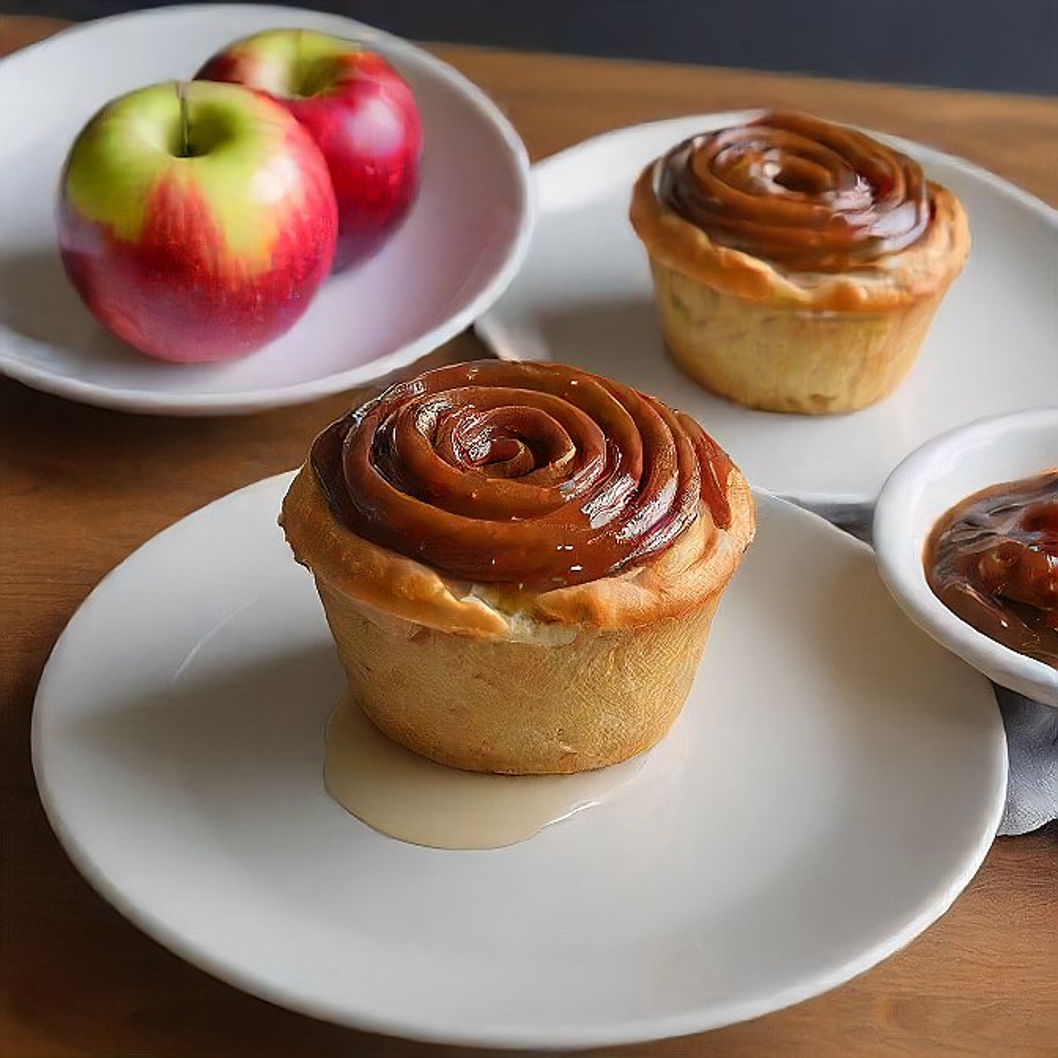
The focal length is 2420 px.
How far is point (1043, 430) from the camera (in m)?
0.538
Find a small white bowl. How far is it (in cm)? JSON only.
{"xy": [937, 496], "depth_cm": 52.3}
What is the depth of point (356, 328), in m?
0.619
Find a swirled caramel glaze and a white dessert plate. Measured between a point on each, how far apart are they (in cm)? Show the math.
Swirled caramel glaze: at (521, 474), depth ~ 47.0 cm
White dessert plate: at (561, 909), depth ~ 45.1 cm
Difference across the image ~ 8.2 cm
Depth difference = 47.0 - 45.1 = 1.9 cm
Straight-line distance = sqrt(difference across the image**2 + depth difference**2) = sqrt(8.2**2 + 1.9**2) = 8.4 cm
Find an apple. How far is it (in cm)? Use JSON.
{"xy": [196, 221], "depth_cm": 56.6}
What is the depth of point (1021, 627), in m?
0.491
